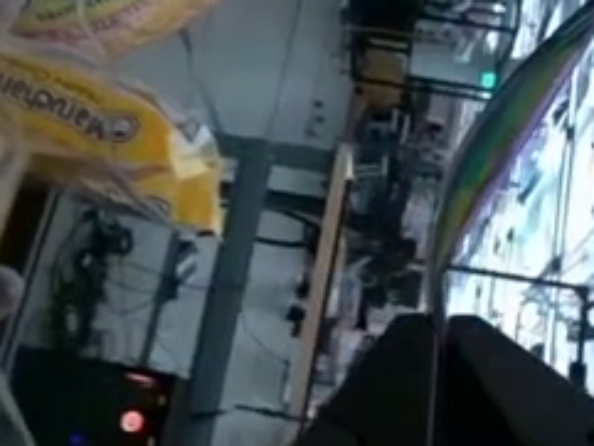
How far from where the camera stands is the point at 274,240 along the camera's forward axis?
10.013ft

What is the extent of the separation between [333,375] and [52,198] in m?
2.27

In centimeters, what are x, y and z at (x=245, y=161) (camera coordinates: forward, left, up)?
(280.0, 17.5, 21.7)

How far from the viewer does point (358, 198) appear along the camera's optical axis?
3.19 metres

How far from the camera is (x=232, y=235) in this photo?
2725mm

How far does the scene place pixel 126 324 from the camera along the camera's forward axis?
299.9 centimetres

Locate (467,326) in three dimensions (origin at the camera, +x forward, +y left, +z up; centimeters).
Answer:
(9.9, -2.2, -1.3)

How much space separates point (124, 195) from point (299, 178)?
256.2 centimetres

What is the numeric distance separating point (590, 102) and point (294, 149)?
9.002 feet

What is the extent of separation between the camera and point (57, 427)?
2.46 metres

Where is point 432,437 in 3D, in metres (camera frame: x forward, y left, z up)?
(0.071, -0.012, -0.019)

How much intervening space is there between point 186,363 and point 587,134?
3.07 metres

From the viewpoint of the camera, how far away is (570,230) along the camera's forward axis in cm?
451.8

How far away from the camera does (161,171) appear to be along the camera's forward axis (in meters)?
0.33

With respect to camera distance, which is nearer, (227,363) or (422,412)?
(422,412)

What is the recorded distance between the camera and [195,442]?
8.811 ft

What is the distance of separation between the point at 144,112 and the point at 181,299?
2683 millimetres

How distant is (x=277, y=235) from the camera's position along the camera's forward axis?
306.2 centimetres

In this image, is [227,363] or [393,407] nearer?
[393,407]

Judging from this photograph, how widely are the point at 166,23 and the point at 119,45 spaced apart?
2.7cm
